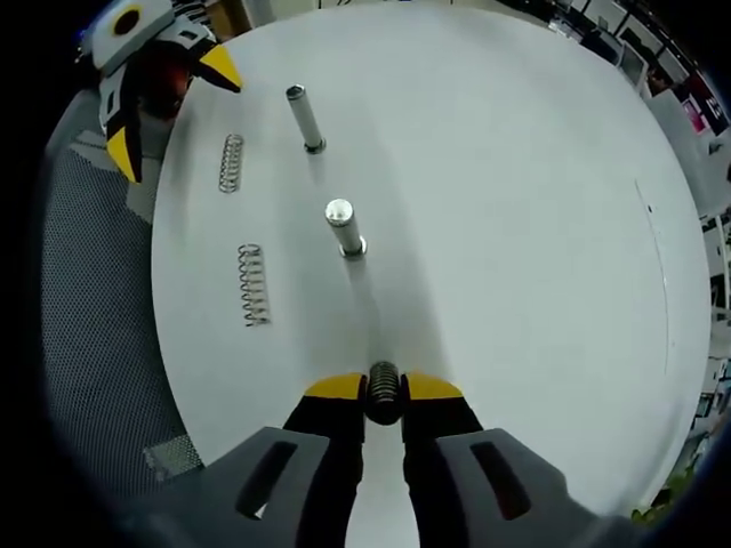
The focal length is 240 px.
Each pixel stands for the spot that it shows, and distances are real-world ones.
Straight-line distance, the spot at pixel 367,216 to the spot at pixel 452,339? 94 mm
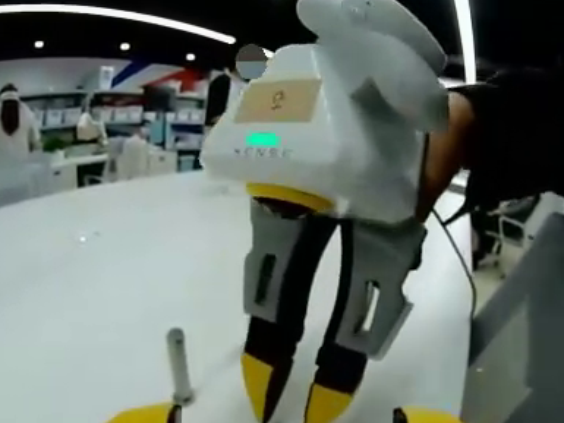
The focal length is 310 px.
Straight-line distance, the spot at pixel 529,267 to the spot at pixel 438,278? 183 mm
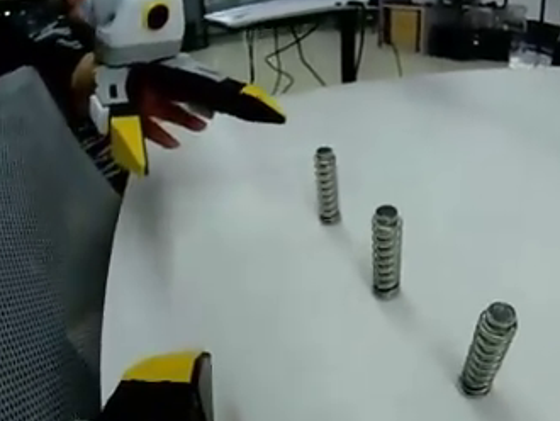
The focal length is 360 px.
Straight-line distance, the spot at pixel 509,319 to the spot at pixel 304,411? 102 mm
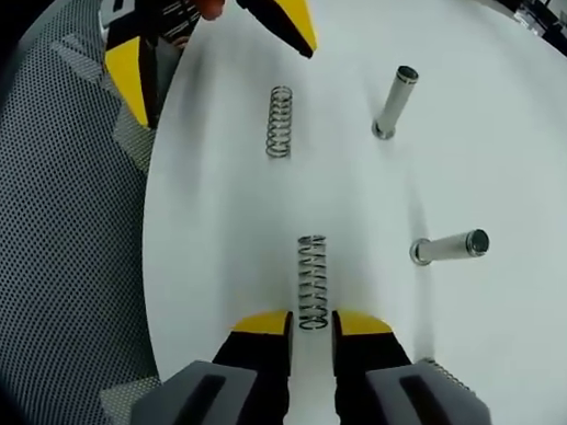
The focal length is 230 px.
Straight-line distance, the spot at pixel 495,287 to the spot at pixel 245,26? 344 mm
